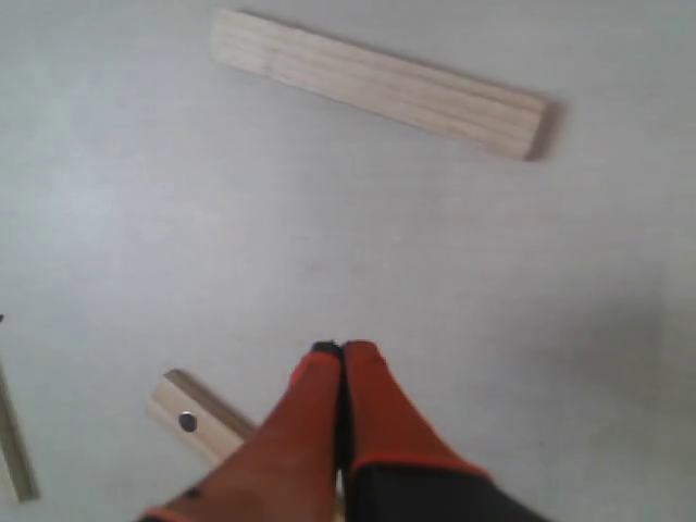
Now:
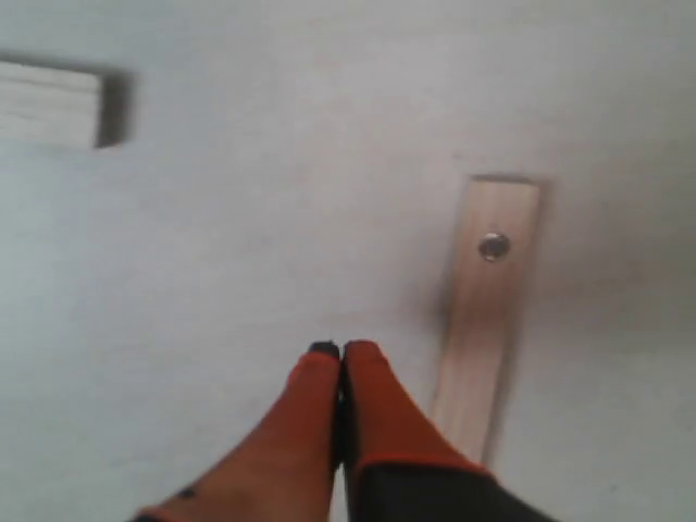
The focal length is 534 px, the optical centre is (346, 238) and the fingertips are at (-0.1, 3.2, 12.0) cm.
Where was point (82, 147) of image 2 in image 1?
[514, 158]
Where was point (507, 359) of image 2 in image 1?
out of view
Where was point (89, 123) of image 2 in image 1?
[528, 139]
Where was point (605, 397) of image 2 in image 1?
out of view
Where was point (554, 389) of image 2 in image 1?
out of view
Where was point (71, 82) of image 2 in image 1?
[518, 102]
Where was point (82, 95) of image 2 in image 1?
[528, 114]
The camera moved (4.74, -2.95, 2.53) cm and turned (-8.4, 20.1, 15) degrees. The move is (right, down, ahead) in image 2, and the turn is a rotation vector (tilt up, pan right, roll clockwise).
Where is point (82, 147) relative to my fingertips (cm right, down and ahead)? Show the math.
Match in image 1: (514, 158)
Lens distortion: small
Corrected for the turn = (514, 158) rotated by (8.4, -20.1, -15) degrees = (289, 64)
Parallax in x = 289 − 82 = 207 px
Pixels from centre = 289 − 346 = -57 px
Depth = (focal length × move right − pixels from centre × move ahead) ÷ parallax = (534 × 4.74 − (-57) × 2.53) ÷ 207 = (2531.16 − (-144.21)) ÷ 207 = 2675.37 ÷ 207 = 12.9 cm
Right of the camera = (x − centre x) × depth ÷ focal length = (82 − 346) × 12.9 ÷ 534 = -6.4 cm
Down from the camera = (y − centre y) × depth ÷ focal length = (147 − 238) × 12.9 ÷ 534 = -2.2 cm
From the fingertips = (right, down, depth) − fingertips = (-6.4, -2.2, 12.9) − (-0.1, 3.2, 12.0) = (-6.3, -5.4, 0.9) cm
Between the fingers? no
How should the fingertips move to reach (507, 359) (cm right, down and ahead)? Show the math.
Match in image 1: out of view, so can't triangulate
Depth by eye ≈ 16.5 cm
Right of the camera = (x − centre x) × depth ÷ focal length = (507 − 346) × 16.5 ÷ 534 = 5.0 cm
Down from the camera = (y − centre y) × depth ÷ focal length = (359 − 238) × 16.5 ÷ 534 = 3.7 cm
From the fingertips = (right, down, depth) − fingertips = (5.0, 3.7, 16.5) − (-0.1, 3.2, 12.0) = (5.1, 0.5, 4.5) cm
Between the fingers? no
